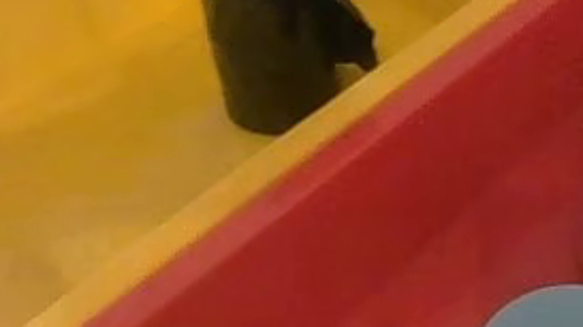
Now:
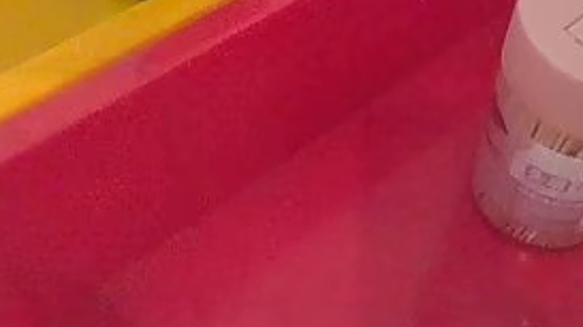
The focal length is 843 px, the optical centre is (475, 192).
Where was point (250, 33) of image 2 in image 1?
[369, 154]
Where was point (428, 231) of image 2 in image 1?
hidden
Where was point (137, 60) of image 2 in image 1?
[278, 191]
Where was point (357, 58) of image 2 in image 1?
[463, 162]
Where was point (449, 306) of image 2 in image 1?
out of view
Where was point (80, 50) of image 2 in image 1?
[231, 189]
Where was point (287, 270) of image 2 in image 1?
out of view
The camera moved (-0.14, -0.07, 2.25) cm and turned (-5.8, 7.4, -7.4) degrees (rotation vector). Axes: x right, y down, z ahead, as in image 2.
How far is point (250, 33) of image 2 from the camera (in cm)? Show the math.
Match in image 1: (369, 154)
Lens distortion: small
Without the rotation = (369, 154) rotated by (5.8, -7.4, 7.4) degrees = (266, 45)
Disparity in x = 266 - 250 = 16 px
Pixels from centre = 266 - 475 = -209 px
Depth = (focal length * move right - pixels from centre * move ahead) / disparity = (843 * (-0.14) - (-209) * 2.25) / 16 = (-118.02 - (-470.25)) / 16 = 352.23 / 16 = 22.0 cm
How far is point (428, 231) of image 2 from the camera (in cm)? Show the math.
Match in image 1: hidden, so can't triangulate
Depth by eye: about 26.3 cm
